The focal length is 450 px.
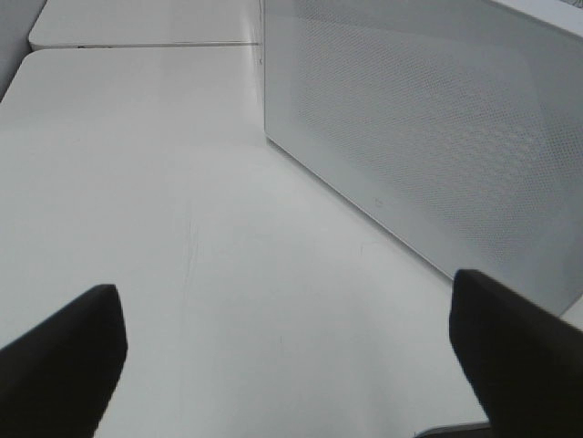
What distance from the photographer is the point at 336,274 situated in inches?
17.04

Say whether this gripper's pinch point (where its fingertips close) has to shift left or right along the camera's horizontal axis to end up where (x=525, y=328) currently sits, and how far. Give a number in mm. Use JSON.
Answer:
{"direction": "right", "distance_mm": 46}

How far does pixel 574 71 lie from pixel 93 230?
43.0cm

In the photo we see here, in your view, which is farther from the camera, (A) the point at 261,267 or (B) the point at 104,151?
(B) the point at 104,151

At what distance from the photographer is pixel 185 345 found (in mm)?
384

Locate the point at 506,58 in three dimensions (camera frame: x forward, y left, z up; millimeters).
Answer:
(277, -132, 85)

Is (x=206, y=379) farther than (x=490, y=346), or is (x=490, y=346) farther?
(x=206, y=379)

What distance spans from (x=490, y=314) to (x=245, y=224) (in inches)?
15.02

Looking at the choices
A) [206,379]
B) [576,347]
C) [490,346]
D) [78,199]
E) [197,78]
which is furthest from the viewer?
[197,78]

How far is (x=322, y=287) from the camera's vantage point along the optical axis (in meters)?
0.423

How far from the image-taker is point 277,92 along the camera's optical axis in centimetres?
48.5

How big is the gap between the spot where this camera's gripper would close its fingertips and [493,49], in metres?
0.238

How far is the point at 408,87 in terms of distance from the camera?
13.54 inches

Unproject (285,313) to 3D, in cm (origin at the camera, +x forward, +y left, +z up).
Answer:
(40.5, 0.4, -10.3)

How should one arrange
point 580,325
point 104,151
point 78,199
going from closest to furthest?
point 580,325 < point 78,199 < point 104,151

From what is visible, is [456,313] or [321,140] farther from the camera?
[321,140]

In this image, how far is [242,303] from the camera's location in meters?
0.411

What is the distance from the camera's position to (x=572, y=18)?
9.87 inches

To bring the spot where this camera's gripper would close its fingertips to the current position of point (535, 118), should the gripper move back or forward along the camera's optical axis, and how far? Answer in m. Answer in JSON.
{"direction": "forward", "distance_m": 0.160}

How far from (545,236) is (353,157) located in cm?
18.1

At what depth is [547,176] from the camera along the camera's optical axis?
0.962 ft

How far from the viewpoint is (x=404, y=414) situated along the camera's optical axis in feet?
1.149

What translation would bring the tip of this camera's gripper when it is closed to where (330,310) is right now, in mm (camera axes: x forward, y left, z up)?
(287, -37, -69)

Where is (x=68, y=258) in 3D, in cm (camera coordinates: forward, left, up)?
(44.1, 21.5, -5.8)

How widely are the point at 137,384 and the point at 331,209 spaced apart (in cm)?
24.9

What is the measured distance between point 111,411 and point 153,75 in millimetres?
455

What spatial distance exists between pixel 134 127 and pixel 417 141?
0.367m
